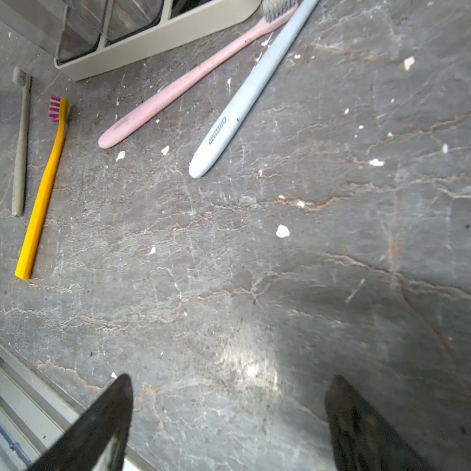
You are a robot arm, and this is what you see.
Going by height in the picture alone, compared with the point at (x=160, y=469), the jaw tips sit higher.
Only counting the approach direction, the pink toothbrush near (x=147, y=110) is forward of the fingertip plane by 16.4 centimetres.
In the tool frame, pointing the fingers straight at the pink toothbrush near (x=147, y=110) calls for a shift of 7.0 centimetres to the left and 7.7 centimetres up.
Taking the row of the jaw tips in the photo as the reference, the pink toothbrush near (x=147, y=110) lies above it.
